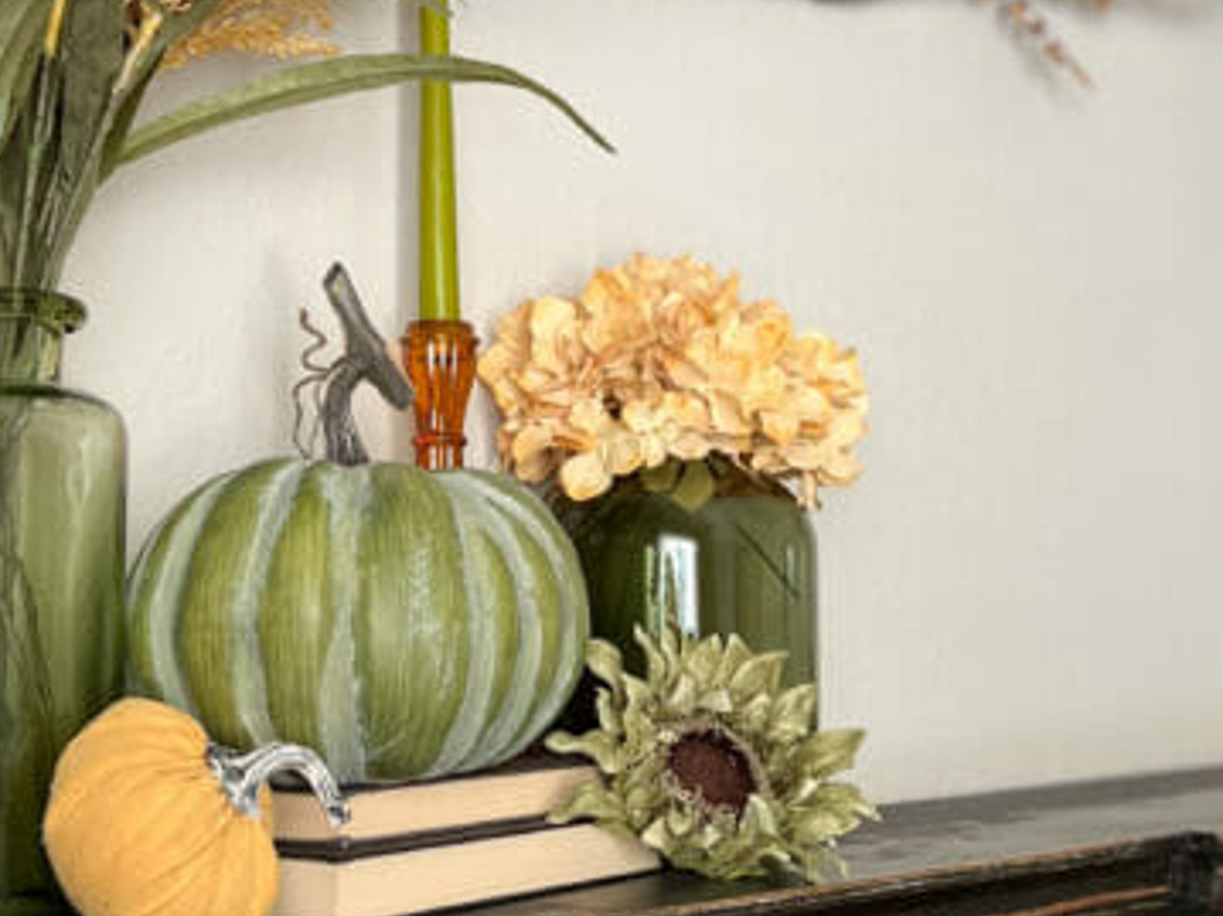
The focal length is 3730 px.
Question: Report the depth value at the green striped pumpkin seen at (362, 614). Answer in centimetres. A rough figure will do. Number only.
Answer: 147

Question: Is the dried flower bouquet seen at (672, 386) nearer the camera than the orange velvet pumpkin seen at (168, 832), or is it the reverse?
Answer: orange velvet pumpkin

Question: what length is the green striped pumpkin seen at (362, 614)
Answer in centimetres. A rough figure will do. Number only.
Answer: 18

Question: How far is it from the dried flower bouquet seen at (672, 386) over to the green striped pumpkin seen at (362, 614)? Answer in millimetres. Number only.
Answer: 302

